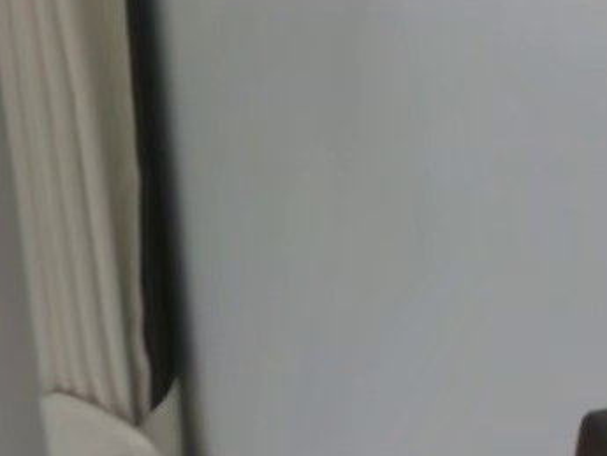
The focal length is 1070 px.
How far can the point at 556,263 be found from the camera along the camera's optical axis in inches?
21.68

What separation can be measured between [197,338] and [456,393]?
1.706 feet

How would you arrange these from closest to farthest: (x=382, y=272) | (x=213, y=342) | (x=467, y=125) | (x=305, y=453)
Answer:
(x=467, y=125)
(x=382, y=272)
(x=305, y=453)
(x=213, y=342)

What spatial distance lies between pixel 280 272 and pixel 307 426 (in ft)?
0.43

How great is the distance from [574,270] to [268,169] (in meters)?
0.41

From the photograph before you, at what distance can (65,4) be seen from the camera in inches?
43.45

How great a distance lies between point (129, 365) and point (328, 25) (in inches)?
20.31

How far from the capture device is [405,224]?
696 mm

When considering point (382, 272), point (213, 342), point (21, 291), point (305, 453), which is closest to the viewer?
point (382, 272)

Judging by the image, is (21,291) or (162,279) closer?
(162,279)

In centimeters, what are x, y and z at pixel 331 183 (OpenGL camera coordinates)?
(2.1, 3.3, -79.4)

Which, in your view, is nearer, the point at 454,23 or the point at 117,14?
the point at 454,23

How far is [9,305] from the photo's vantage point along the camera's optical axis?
1.52 metres

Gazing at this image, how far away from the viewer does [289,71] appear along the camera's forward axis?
0.84 metres

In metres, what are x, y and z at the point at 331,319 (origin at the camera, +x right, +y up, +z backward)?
(0.021, -0.070, -0.820)

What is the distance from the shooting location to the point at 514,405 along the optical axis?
0.60 meters

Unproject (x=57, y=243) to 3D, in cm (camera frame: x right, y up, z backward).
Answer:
(-27.0, -1.7, -117.5)

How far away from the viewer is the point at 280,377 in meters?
0.93

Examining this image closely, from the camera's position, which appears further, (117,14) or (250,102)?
(117,14)

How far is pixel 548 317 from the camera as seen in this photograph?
22.10 inches

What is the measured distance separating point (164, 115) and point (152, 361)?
0.27 metres

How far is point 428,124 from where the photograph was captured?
2.155ft

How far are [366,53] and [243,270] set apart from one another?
32.2 centimetres
